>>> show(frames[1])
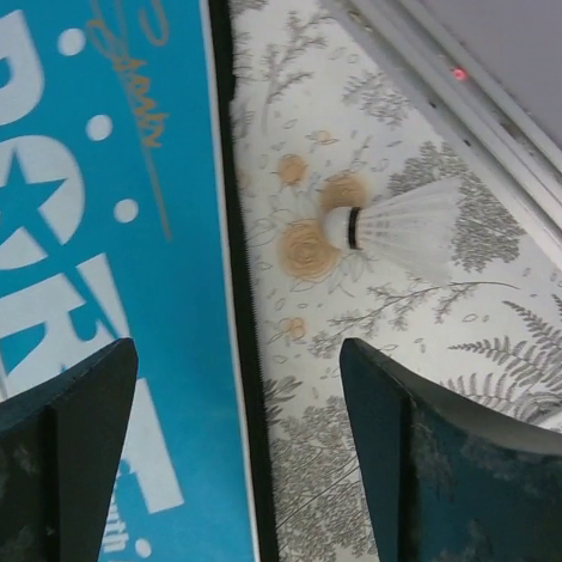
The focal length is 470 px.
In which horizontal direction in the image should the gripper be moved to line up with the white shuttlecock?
right
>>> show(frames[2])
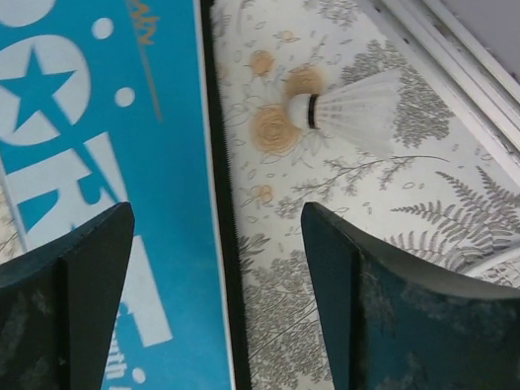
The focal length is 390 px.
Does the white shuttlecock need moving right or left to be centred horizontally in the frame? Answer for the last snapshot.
left
